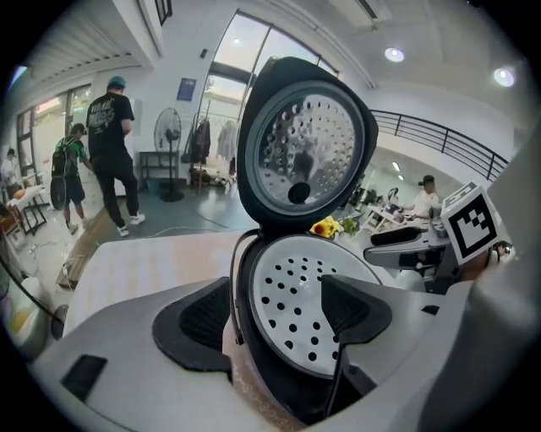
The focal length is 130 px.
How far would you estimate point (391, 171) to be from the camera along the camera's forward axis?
169.79 inches

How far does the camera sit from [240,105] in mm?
2302

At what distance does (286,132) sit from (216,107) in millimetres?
3164

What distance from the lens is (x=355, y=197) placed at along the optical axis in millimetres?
5611

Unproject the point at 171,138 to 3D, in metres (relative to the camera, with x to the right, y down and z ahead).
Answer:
(-1.503, -1.105, 1.385)

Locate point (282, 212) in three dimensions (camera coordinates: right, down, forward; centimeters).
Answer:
(1.4, -0.5, 23.5)

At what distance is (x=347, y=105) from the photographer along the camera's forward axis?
0.485ft

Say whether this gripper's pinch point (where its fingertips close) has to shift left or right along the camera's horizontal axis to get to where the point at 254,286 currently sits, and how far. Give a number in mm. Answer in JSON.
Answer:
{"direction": "left", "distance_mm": 35}

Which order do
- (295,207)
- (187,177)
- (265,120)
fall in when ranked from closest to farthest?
(265,120)
(295,207)
(187,177)

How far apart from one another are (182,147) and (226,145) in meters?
0.895

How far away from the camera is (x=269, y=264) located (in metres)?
0.201

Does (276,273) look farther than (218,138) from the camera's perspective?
No

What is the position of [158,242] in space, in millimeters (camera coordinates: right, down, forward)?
(-387, 92, 333)

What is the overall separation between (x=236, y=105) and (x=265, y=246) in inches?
131.40

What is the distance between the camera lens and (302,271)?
0.729 feet

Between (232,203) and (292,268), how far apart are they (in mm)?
2221

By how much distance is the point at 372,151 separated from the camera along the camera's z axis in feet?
0.685

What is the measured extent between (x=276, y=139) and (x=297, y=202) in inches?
4.84

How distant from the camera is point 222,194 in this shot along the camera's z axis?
2449 mm

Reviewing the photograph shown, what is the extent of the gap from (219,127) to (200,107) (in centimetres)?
57.3

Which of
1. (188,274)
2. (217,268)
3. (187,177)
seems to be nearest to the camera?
(188,274)

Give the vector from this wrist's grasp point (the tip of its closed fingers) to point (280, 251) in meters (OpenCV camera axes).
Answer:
(0.001, 0.012, 0.116)

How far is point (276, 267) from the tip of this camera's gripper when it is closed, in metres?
0.115

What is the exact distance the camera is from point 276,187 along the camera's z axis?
210mm

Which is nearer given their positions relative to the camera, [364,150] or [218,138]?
[364,150]

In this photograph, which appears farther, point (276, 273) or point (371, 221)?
point (371, 221)

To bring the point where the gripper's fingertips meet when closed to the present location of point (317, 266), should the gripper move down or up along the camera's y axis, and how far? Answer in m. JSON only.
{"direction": "down", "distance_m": 0.050}
